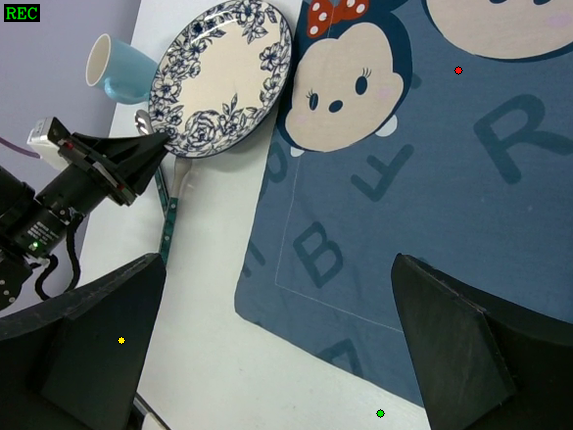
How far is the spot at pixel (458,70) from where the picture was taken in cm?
30.5
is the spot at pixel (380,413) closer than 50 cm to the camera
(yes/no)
yes
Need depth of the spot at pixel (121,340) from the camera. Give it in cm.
10.9
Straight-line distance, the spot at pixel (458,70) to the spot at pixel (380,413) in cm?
27.8
